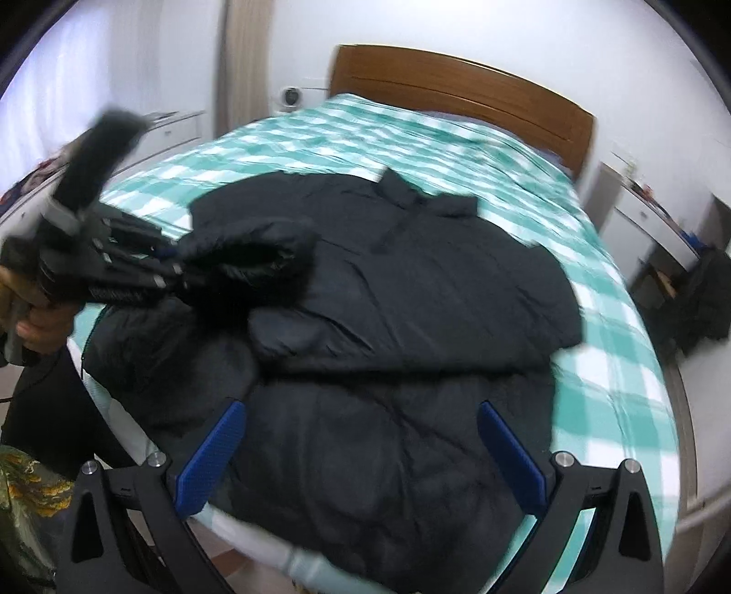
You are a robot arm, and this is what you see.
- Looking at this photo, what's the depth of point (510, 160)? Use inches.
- 44 in
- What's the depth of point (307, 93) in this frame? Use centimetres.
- 170 cm
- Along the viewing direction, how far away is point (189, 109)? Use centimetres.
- 143 cm
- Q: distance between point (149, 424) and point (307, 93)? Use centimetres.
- 242 cm
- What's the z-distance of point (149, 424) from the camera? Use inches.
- 7 in
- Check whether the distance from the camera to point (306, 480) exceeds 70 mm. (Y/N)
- Y
